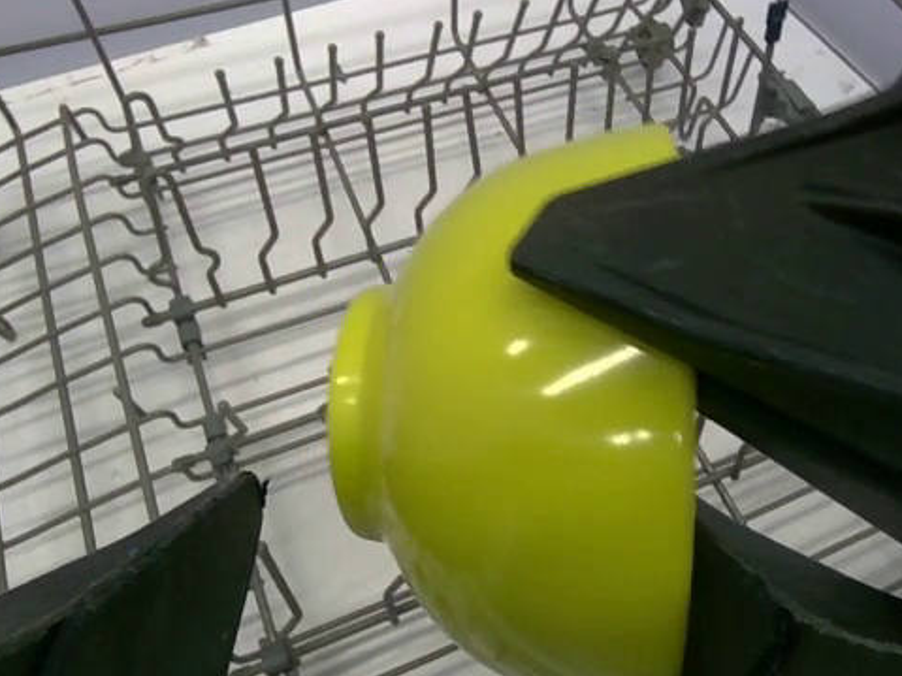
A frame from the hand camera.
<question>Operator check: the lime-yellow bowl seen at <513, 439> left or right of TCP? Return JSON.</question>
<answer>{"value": "right"}</answer>
